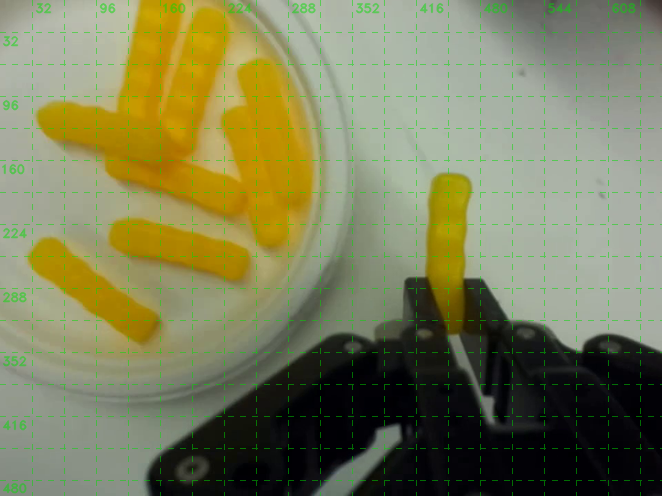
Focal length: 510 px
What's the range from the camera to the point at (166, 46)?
Roughly 0.188 m
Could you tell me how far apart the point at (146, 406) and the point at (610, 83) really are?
Roughly 0.234 m
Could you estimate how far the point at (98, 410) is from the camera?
Roughly 0.216 m
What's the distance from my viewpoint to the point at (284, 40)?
Roughly 0.191 m
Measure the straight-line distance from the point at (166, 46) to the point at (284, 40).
Roughly 0.043 m
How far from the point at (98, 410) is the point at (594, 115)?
Roughly 0.239 m
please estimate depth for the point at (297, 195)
Roughly 0.191 m
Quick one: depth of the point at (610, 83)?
Roughly 0.202 m
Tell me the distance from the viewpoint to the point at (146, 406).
Roughly 0.216 m
